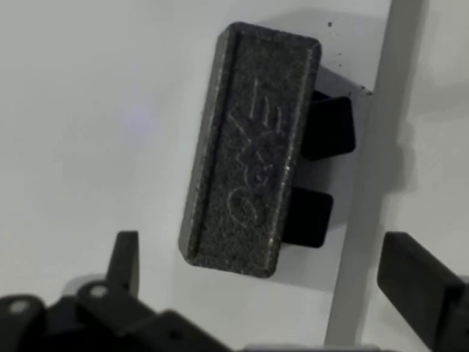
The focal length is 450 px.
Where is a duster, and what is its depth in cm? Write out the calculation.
Location: (249, 154)
Opposite edges: (250, 275), (297, 34)
Span in pixels = √((297 - 250)² + (275 - 34)²) = 246 px
Physical span ≈ 12.5 cm
Distance = focal length × physical span / span in pixels = 450 × 12.5 / 246 = 22.9 cm
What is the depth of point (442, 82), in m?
0.33
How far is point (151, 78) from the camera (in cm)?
24.3
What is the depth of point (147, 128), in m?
0.25
